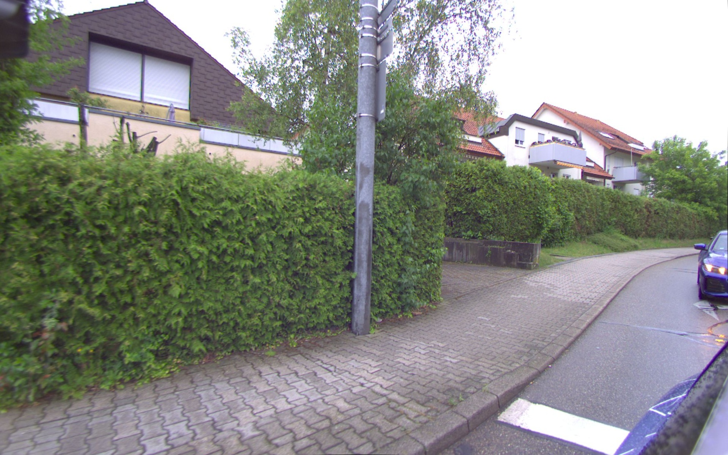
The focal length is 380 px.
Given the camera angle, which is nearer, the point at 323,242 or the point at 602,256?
the point at 323,242

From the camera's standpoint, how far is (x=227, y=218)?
3767mm

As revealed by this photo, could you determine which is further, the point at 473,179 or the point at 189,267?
the point at 473,179

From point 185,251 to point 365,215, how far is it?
2.17m

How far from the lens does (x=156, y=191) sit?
3.36 m

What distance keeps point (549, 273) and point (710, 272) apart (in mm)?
3246

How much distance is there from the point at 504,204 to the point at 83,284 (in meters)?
12.2

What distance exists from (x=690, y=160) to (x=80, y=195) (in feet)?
138

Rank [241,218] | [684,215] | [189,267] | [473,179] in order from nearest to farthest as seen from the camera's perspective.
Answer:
[189,267]
[241,218]
[473,179]
[684,215]

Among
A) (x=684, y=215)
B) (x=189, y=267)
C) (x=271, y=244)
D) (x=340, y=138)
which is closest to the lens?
(x=189, y=267)

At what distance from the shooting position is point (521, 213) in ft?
44.1

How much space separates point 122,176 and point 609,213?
25.4 m

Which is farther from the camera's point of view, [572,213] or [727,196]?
[727,196]

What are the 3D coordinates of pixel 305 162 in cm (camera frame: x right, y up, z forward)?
(-80, 87, 560)

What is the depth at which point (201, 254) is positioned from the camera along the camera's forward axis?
11.7 ft

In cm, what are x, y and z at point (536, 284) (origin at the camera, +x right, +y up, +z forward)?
(401, -135, 852)

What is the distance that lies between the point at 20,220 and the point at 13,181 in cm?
29

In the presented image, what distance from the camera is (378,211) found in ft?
17.5

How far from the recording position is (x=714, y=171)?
1240 inches

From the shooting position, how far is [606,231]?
22017 millimetres

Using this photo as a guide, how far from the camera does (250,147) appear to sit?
13.9 m

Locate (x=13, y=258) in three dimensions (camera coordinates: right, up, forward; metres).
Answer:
(-2.63, -0.26, 2.86)

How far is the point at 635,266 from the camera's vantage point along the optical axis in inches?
523
